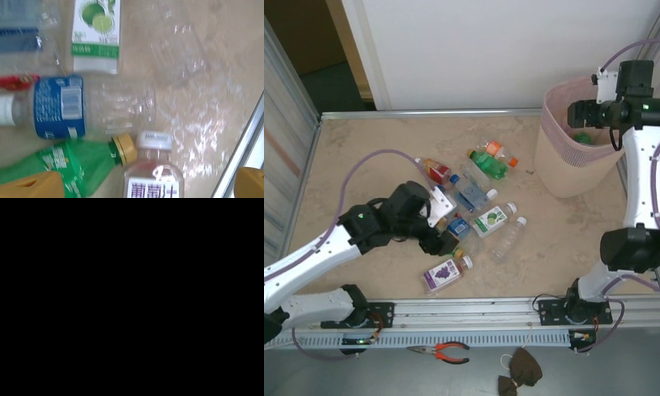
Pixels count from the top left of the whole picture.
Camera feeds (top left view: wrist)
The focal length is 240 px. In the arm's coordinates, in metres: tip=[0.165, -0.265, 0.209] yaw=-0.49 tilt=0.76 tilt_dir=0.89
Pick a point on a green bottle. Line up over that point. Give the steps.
Green bottle: at (67, 170)
Spot straight below the gripper: (115, 168)
Offset right in the picture ≈ -0.046 m
Offset up in the picture ≈ -0.001 m
Picture right, in the arm's axes = (cos(yaw), sin(yaw)) = (cos(-0.49), sin(-0.49)) = (0.882, -0.471)
Picture up, in the arm's axes = (-sin(yaw), cos(yaw)) = (0.471, 0.882)
Move = offset right × picture right + offset up × picture up = -0.046 × (0.882, -0.471) + (-0.001) × (0.471, 0.882) = (-0.041, 0.021) m
Target = tip + move = (0.165, -0.265) + (-0.041, 0.021) = (0.124, -0.244) m
Length of the move = √((-0.041)² + 0.021²) = 0.046 m
Lined up to begin with (within 0.02 m)? 0.046 ≥ 0.02, so no
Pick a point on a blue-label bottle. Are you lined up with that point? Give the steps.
Blue-label bottle: at (67, 106)
Spot straight below the gripper: (115, 168)
Offset right in the picture ≈ -0.050 m
Offset up in the picture ≈ 0.056 m
Picture right, in the arm's axes = (cos(yaw), sin(yaw)) = (cos(-0.49), sin(-0.49)) = (0.882, -0.471)
Picture up, in the arm's axes = (-sin(yaw), cos(yaw)) = (0.471, 0.882)
Move = offset right × picture right + offset up × picture up = -0.050 × (0.882, -0.471) + 0.056 × (0.471, 0.882) = (-0.018, 0.073) m
Target = tip + move = (0.165, -0.265) + (-0.018, 0.073) = (0.147, -0.192) m
Length of the move = √((-0.018)² + 0.073²) = 0.075 m
Lined up (within 0.02 m)? 0.075 ≥ 0.02, so no
